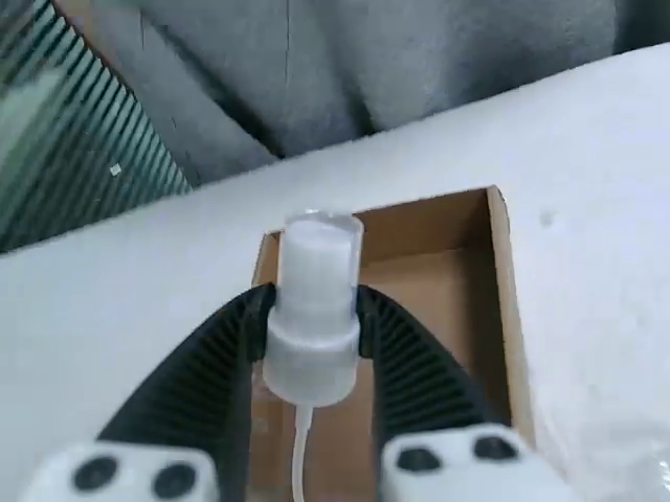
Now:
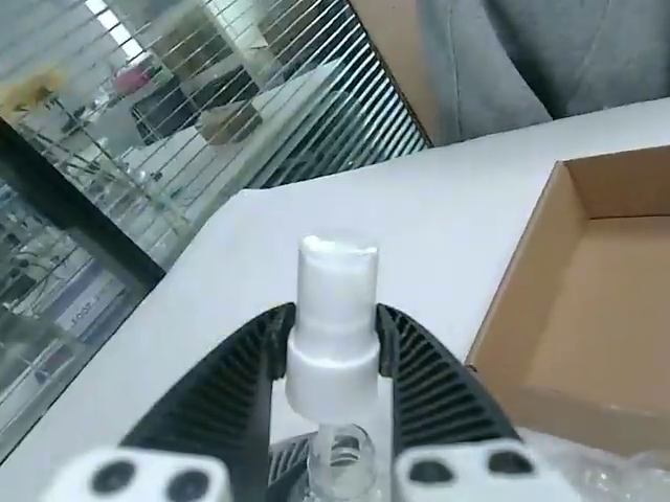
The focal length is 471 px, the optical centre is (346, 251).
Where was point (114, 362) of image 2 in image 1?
out of view
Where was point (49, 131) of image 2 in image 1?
out of view
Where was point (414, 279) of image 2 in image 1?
hidden
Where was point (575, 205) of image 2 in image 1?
hidden
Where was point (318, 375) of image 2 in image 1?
moved
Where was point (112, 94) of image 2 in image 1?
out of view
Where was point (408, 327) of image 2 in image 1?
on the gripper
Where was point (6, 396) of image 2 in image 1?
out of view
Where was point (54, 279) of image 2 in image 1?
out of view
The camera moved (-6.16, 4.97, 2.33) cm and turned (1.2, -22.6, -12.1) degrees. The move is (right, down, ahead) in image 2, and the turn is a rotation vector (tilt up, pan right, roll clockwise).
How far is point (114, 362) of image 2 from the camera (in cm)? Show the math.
In image 1: out of view, so can't triangulate
Estimated depth ≈ 56.9 cm
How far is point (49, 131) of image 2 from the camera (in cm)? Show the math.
In image 1: out of view, so can't triangulate
Estimated depth ≈ 62.1 cm
